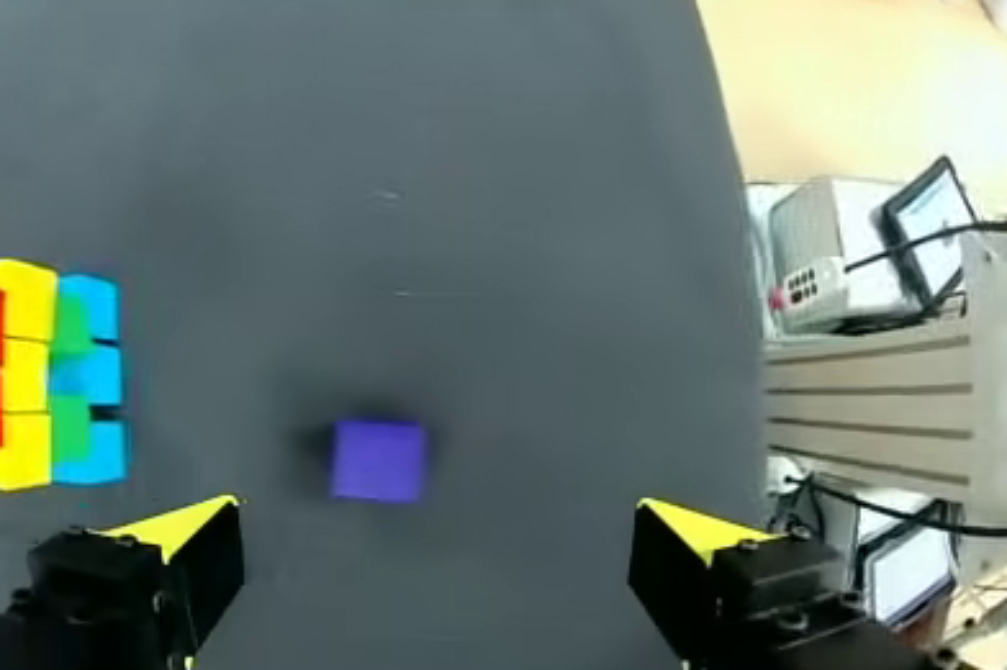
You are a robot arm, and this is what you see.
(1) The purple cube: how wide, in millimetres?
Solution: My estimate is 36 mm.
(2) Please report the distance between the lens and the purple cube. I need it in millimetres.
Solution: Around 199 mm.
